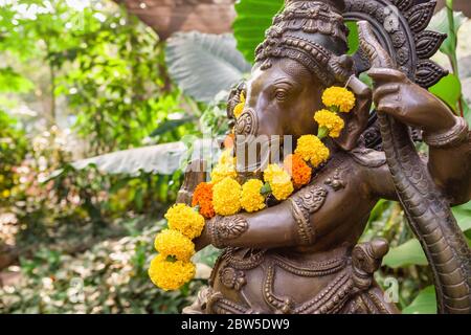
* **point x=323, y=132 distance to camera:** 1.000m
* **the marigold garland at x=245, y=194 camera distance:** 1.003m
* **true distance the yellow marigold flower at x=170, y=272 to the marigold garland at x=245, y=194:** 0.135m
